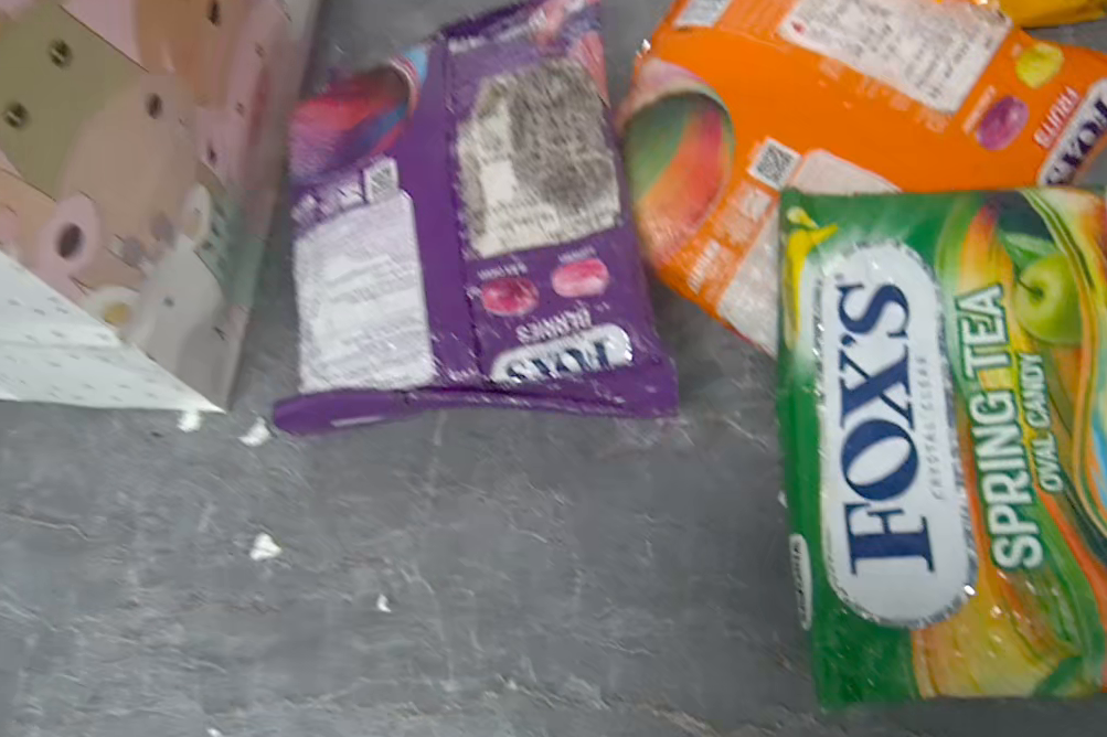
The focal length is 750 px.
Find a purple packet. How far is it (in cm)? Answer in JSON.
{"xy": [467, 253], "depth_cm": 24.2}
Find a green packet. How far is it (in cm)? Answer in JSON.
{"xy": [1100, 409], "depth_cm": 18.9}
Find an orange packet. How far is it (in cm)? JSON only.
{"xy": [820, 83], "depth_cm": 23.2}
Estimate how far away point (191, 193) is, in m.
0.240
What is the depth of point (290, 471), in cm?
27.1
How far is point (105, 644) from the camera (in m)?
0.268
